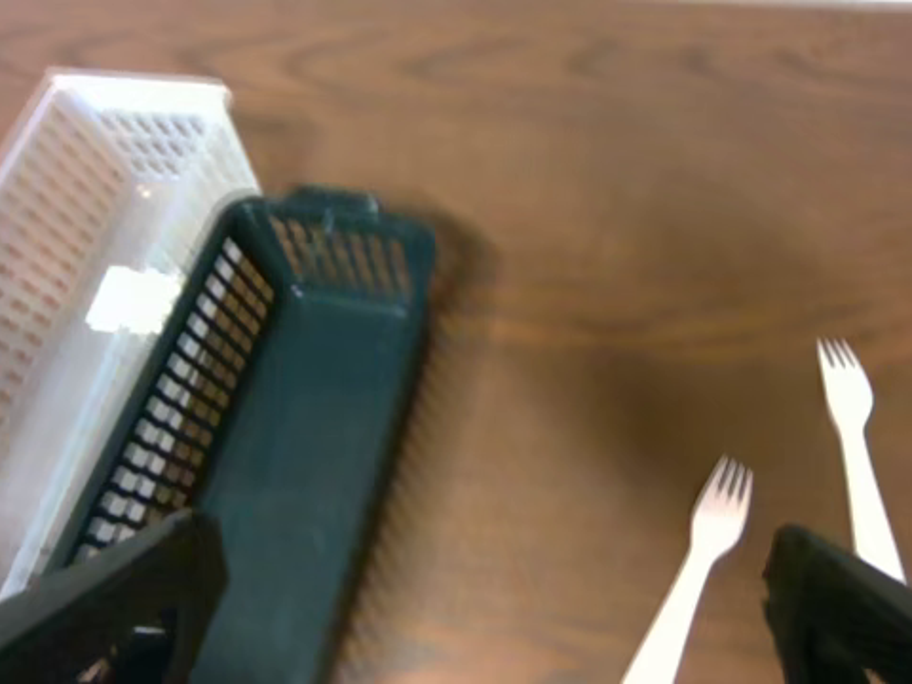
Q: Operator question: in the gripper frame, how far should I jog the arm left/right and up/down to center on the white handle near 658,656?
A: To center the white handle near 658,656 on the tool axis, the gripper moves 3.4 inches right and 8.3 inches down.
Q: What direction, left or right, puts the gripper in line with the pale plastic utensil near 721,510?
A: Going by the photo, right.
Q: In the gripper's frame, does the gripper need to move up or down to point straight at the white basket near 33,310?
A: In the gripper's frame, pointing straight at the white basket near 33,310 requires the gripper to move down.
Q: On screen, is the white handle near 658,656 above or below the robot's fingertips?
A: In the frame, the white handle near 658,656 is below the robot's fingertips.
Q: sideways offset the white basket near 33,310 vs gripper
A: Looks like 12.0 inches left.
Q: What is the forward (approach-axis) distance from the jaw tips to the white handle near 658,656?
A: 5.9 inches.
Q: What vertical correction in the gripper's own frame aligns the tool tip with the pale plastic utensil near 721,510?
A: The up/down move of the end effector in its own frame that lines it up with the pale plastic utensil near 721,510 is 6.4 inches down.
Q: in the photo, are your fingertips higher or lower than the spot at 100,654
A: The fingertips are higher in the photo.
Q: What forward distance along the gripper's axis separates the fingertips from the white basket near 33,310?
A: 11.8 inches in the pointing direction.
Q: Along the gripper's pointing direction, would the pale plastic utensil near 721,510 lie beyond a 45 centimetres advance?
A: No
